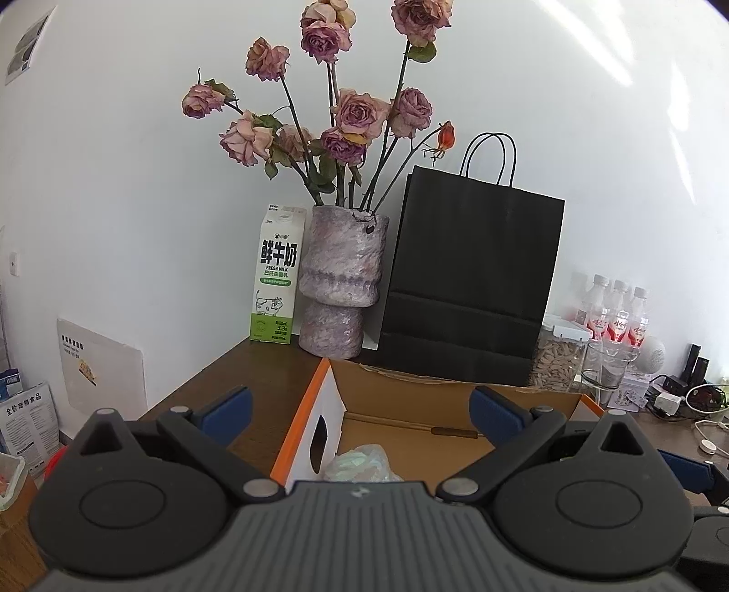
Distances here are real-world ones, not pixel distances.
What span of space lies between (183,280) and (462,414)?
2.074 ft

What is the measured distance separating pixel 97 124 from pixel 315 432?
1.009m

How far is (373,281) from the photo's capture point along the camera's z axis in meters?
0.544

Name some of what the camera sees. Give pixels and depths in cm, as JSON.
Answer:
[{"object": "pale crinkled packet", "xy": [361, 464], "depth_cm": 22.2}]

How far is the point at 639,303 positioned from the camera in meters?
0.550

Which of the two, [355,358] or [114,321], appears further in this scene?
[114,321]

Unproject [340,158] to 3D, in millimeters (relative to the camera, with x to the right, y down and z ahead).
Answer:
(-29, -196, 428)

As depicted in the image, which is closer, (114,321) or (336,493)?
(336,493)

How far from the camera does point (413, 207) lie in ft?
1.660

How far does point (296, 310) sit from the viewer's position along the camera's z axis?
1.952 feet

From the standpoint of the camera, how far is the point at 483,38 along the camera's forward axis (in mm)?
510

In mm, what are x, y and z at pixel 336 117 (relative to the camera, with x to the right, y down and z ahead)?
(-33, -241, 391)

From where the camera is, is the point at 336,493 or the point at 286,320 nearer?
the point at 336,493

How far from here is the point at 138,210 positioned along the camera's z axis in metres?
0.671

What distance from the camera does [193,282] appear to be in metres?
0.686

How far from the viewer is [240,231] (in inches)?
25.64

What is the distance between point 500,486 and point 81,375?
1.198m

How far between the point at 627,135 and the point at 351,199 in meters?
0.641
